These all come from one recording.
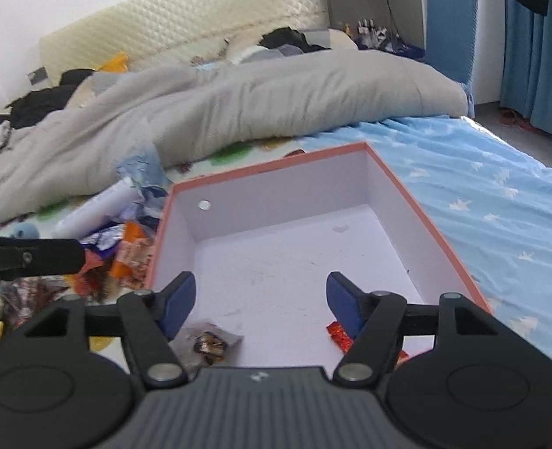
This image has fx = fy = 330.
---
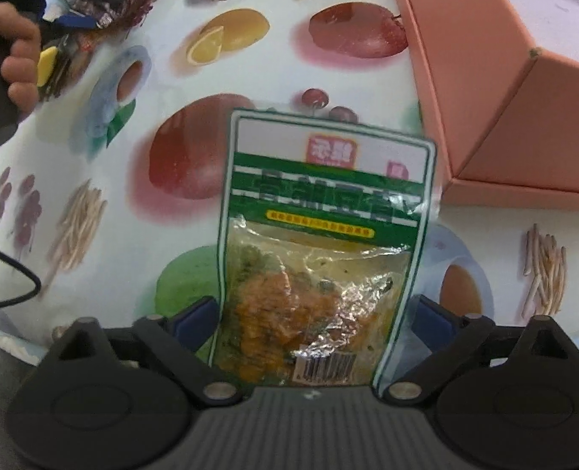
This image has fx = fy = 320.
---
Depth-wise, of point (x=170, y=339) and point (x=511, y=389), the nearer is point (x=511, y=389).
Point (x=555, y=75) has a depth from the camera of 0.061 metres.
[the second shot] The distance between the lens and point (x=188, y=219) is 0.186 metres.
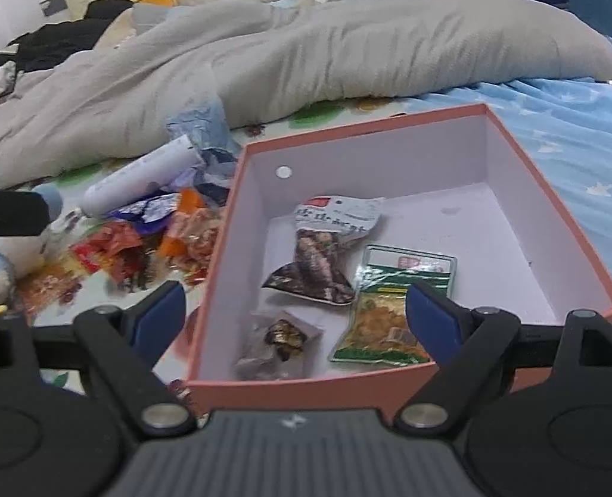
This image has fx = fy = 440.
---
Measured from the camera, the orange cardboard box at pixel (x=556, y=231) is 0.352 metres away.
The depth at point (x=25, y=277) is 0.597 metres.
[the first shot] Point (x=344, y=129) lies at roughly 0.759 metres from the camera.
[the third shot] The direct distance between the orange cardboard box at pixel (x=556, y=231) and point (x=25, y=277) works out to 0.710 metres.
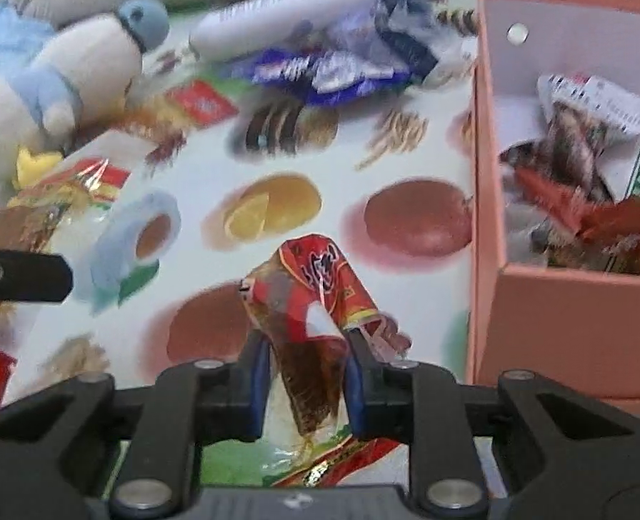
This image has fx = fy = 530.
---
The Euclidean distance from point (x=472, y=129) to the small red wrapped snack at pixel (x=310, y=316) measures 0.367 metres.
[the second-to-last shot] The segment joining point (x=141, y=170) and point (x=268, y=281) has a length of 0.329 metres.
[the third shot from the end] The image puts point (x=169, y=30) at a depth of 0.248 metres.
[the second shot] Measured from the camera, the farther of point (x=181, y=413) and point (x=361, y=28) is point (x=361, y=28).
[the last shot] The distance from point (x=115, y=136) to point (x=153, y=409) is 0.482 metres.
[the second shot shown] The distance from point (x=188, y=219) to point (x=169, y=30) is 0.209 metres.
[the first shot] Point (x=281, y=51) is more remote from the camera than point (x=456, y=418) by 1.137 metres.
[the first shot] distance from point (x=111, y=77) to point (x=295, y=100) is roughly 0.755 metres
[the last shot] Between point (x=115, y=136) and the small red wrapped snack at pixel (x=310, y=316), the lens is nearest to the small red wrapped snack at pixel (x=310, y=316).
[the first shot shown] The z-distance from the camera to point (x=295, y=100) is 0.744 metres.
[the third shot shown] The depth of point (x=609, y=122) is 0.579 metres.
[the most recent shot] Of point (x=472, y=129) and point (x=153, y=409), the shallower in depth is point (x=153, y=409).
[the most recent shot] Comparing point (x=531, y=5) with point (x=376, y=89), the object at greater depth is point (x=376, y=89).
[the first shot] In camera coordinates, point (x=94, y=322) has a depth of 0.079 metres.
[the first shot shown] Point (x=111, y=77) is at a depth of 1.015 metres.
